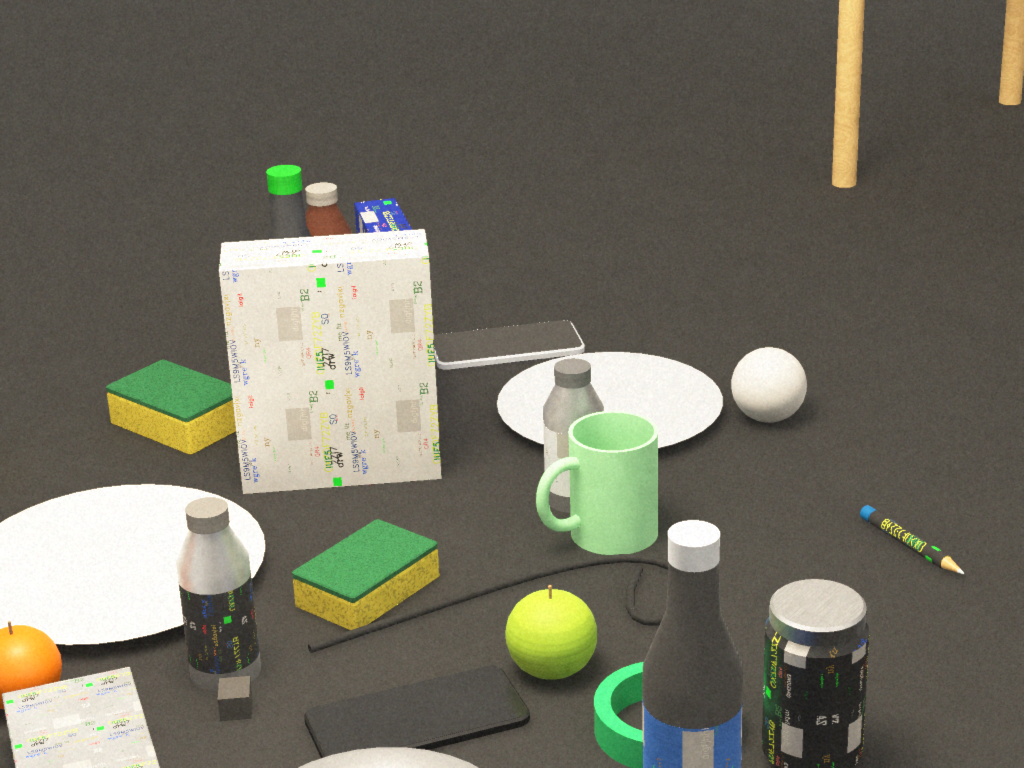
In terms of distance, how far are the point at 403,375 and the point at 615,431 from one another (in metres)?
0.186

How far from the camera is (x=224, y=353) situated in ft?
6.315

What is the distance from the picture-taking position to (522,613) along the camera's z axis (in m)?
1.388

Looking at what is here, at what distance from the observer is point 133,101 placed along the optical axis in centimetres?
266.4

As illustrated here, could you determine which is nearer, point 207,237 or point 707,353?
point 707,353

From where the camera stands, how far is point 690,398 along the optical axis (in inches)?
70.08

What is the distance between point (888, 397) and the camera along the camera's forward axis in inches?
70.51

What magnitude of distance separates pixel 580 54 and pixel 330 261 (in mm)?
1286

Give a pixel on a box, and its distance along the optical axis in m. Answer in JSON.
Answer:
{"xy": [331, 360], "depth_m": 1.621}

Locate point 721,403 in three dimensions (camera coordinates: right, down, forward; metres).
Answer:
(0.188, 0.018, 1.760)

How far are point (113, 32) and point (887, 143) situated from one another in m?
1.231

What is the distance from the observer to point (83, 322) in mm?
2004

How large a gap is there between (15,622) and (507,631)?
379 mm

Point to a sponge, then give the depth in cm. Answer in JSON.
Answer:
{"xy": [173, 406], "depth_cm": 173.6}

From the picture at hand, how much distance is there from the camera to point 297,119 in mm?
2571

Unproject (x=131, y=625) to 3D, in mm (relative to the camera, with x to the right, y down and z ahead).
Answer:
(-285, 181, 1469)

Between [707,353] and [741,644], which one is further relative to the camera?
[707,353]

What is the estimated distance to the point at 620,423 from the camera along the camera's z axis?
1.582m

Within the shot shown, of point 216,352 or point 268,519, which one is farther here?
point 216,352
